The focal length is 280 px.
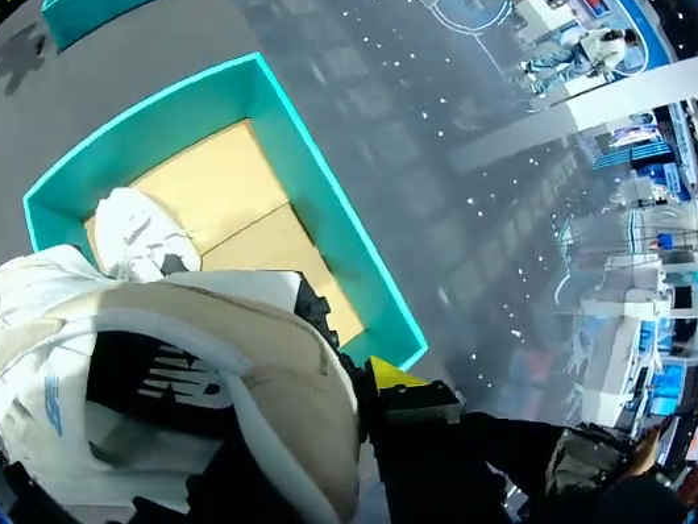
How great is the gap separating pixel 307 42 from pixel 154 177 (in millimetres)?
355

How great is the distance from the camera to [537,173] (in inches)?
25.28

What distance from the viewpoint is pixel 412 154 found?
465 mm

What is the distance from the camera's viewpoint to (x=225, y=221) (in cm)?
33.7

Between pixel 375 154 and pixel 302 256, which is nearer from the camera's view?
pixel 302 256

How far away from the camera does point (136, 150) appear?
233 mm

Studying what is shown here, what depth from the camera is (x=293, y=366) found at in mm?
76

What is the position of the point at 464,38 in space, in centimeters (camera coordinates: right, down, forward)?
(33.5, -64.1, 56.3)

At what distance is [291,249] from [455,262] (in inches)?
11.96

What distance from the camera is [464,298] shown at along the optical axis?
20.01 inches

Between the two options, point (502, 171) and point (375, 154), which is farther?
point (502, 171)

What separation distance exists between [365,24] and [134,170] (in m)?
0.531

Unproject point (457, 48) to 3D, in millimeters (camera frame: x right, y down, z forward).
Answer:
(294, -572, 545)

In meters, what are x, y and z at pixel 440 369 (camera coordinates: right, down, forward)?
(0.170, 0.199, 0.473)

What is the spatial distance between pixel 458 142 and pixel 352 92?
24.5cm

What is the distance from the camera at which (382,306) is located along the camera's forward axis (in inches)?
12.09

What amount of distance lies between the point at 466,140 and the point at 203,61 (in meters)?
0.535

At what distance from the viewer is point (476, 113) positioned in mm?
545

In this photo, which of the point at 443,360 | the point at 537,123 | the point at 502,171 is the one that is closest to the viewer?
the point at 443,360

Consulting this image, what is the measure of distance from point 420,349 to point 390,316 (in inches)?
1.98

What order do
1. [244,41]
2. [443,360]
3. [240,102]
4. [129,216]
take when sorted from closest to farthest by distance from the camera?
[129,216] → [240,102] → [244,41] → [443,360]

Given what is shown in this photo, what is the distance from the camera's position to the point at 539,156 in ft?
2.157
